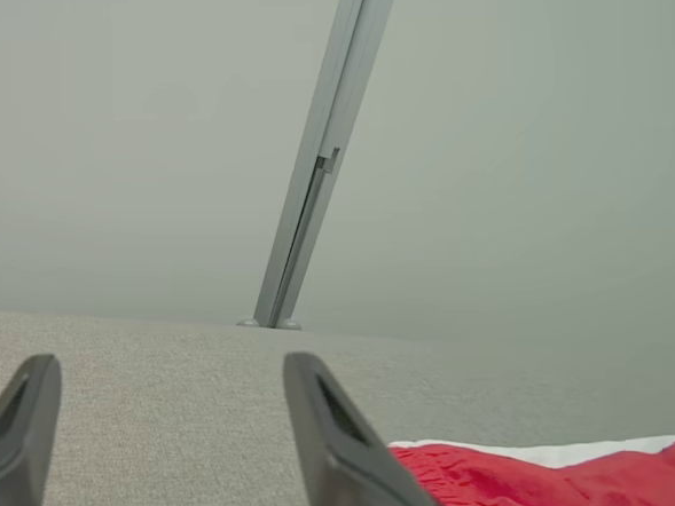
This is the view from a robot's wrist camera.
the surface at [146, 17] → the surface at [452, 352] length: 19in
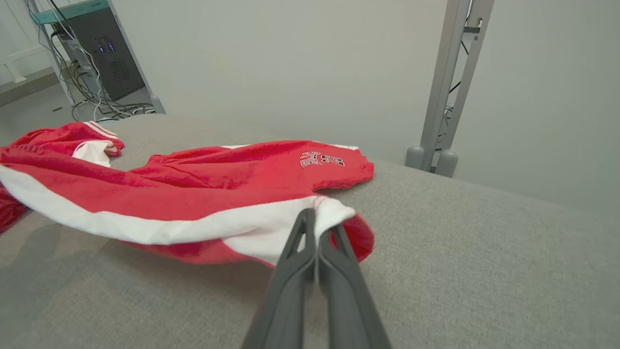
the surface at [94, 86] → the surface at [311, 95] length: 56in
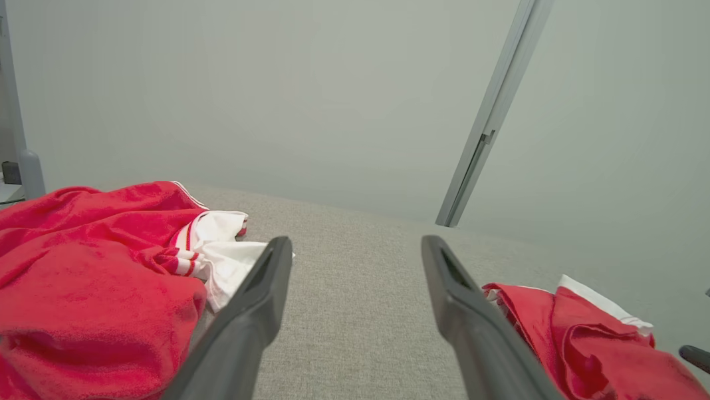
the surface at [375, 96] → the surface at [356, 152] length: 5in
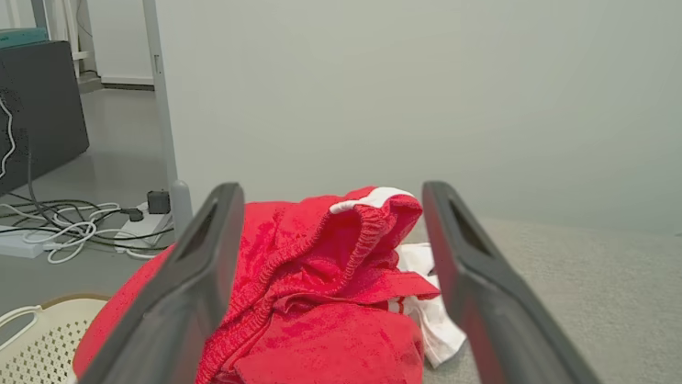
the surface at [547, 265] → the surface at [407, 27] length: 18in
